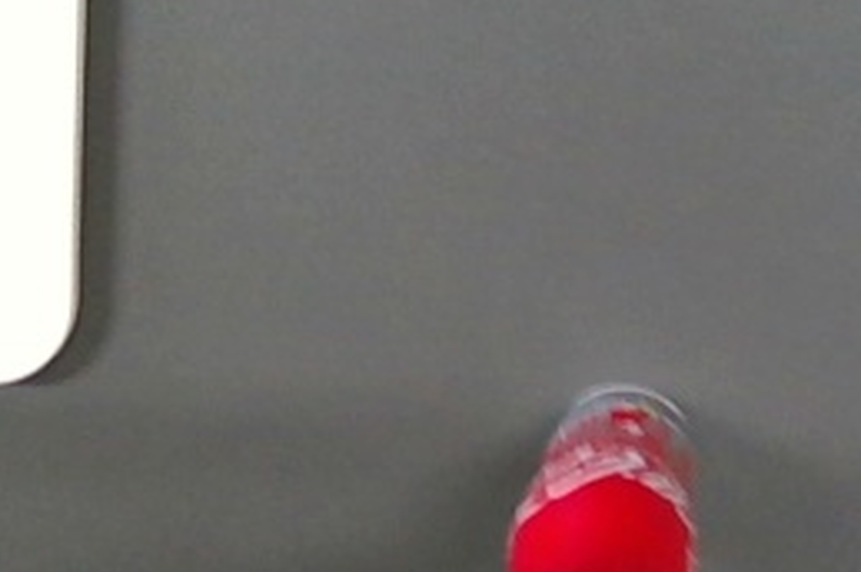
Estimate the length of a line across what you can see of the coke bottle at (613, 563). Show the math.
True size ≈ 4.8 cm
Edge pixels: (510, 563), (693, 563)
Size in the image = 693 - 510 = 183 px
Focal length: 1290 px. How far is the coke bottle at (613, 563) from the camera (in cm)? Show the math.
Depth = focal length * true size / size in the image = 1290 * 4.8 / 183 = 33.8 cm
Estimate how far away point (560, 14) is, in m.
0.428
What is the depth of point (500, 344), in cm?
45.4
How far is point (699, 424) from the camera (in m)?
0.454
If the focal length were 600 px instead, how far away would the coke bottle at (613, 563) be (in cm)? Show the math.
Depth = focal length * true size / size in the image = 600 * 4.8 / 183 = 15.7 cm
